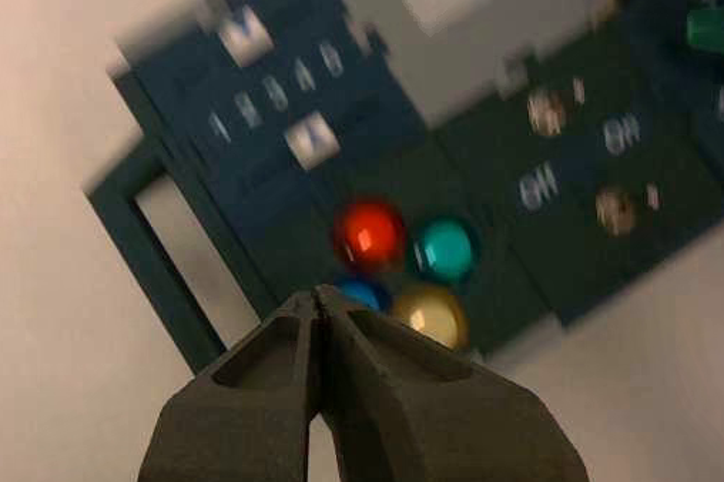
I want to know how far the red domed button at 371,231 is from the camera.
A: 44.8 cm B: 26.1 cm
B
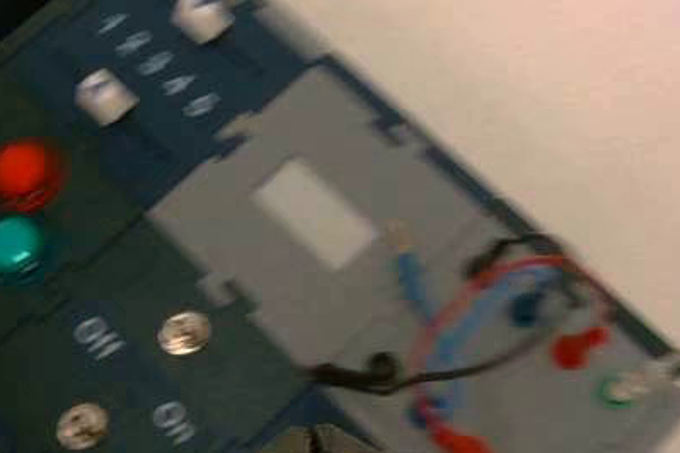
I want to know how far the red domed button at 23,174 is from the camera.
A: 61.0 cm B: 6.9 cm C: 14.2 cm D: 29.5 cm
D
